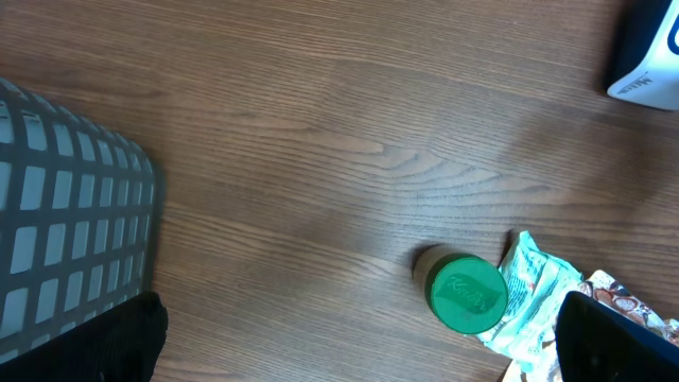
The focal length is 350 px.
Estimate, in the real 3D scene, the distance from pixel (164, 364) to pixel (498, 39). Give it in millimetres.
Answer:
Close to 520 mm.
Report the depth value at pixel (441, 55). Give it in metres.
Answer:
I'd say 0.384 m.
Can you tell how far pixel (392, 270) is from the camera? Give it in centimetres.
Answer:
Roughly 37.7 cm from the viewpoint.
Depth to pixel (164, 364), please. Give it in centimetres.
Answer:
Depth: 38.1 cm.
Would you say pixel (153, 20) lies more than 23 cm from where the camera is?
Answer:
Yes.
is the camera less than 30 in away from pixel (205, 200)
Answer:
Yes.
